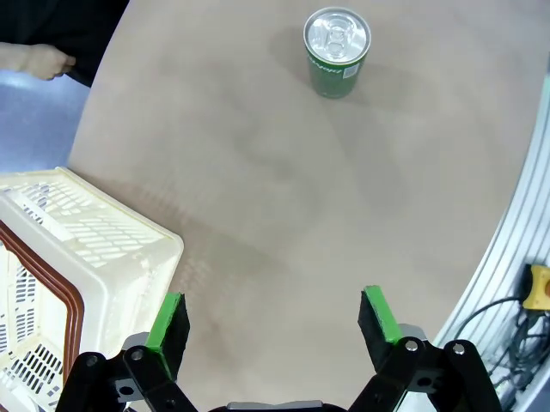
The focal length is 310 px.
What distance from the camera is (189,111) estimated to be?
14.55 inches

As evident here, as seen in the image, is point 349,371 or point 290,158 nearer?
point 290,158

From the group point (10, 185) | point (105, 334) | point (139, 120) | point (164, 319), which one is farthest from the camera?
point (139, 120)

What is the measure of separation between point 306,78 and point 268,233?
7.52 inches

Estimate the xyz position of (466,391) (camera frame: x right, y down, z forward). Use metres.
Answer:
(0.057, 0.053, 0.068)

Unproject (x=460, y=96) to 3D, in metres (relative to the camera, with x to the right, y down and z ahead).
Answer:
(0.228, -0.140, 0.316)

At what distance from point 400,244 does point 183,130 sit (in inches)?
11.94

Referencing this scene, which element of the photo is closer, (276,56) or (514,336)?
(276,56)

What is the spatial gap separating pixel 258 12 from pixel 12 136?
78.36 inches

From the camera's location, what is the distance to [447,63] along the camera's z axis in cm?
31.2

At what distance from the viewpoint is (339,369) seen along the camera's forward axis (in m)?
0.39

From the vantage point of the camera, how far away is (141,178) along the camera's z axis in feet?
1.29

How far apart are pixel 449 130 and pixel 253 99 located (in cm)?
23.9

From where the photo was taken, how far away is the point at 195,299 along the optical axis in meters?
0.41

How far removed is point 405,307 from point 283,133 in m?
0.27

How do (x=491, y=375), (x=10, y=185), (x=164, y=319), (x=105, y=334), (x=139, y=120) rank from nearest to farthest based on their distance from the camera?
(x=164, y=319) < (x=105, y=334) < (x=10, y=185) < (x=139, y=120) < (x=491, y=375)

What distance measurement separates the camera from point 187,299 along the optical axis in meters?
0.41

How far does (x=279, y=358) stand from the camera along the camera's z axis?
0.40 metres

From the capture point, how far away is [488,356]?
1.613 ft

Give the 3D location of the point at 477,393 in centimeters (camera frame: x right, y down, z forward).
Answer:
(5.9, 5.3, 6.6)

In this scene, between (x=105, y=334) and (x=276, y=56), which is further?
(x=276, y=56)

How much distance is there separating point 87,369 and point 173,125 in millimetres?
342

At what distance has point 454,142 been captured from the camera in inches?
12.85
